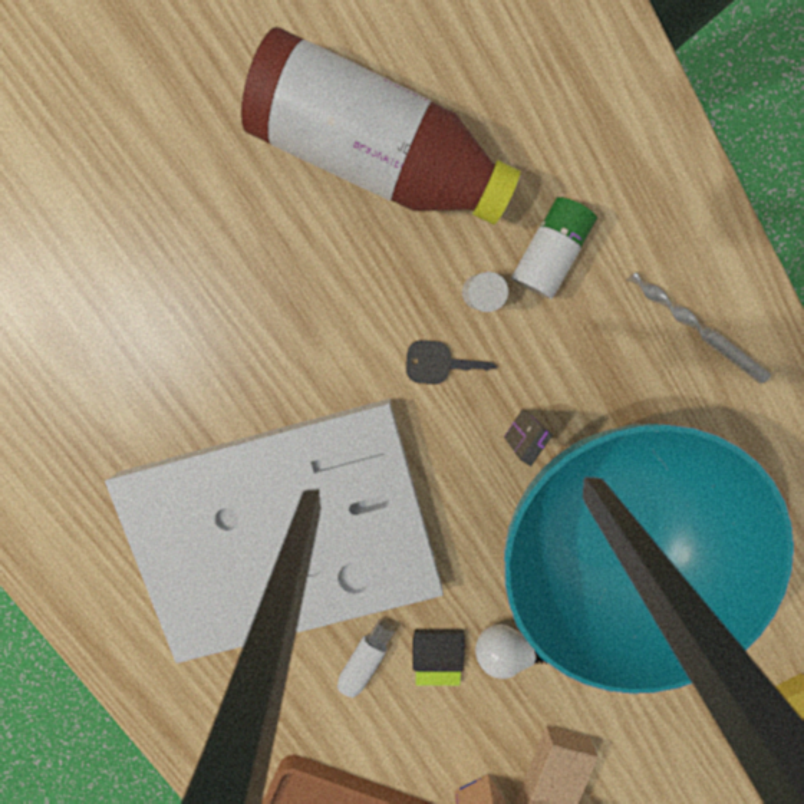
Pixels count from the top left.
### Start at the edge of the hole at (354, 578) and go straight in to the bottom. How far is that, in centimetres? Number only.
0.6

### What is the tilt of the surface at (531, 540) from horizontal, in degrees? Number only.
45

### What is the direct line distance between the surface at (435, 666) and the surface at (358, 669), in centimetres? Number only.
5.1

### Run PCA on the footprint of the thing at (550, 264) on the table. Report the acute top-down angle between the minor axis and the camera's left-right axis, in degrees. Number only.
30

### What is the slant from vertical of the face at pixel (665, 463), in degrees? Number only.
47

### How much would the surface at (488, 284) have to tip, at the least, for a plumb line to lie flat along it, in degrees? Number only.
90

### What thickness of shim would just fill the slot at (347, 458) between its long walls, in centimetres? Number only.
0.8

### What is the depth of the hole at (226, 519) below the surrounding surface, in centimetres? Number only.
0.5

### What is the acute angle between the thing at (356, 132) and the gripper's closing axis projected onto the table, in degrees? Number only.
26

